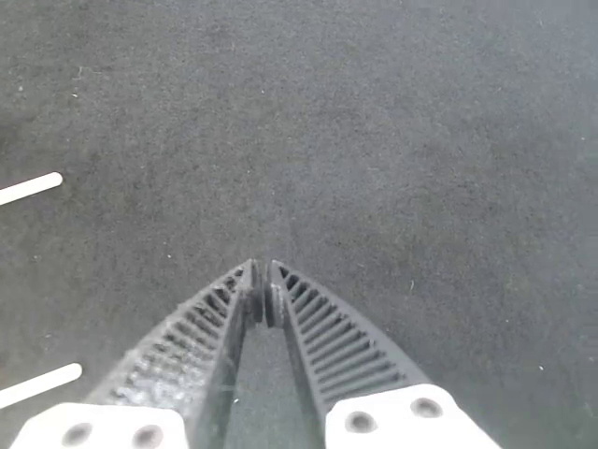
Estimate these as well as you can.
For this image, determine the depth of the spot at <158, 291>. Answer: 6.6 in
distance the spot at <338, 115> and the spot at <158, 291> Answer: 4.4 in
is the spot at <557, 39> closer than 20 in to the camera Answer: Yes
Looking at this photo, what's the depth of the spot at <415, 199>? Answer: 7.2 in
Depth of the spot at <338, 115> minus depth of the spot at <412, 436>? Answer: 4.9 in
How far off is the spot at <412, 436> from the spot at <582, 132>? Answer: 7.3 in
